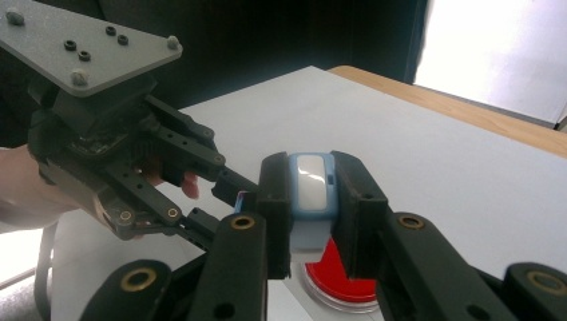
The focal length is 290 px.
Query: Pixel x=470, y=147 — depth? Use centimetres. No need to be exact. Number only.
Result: 35
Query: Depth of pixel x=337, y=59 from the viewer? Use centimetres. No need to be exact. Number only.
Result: 141
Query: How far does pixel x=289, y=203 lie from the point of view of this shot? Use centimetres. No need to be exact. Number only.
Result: 7
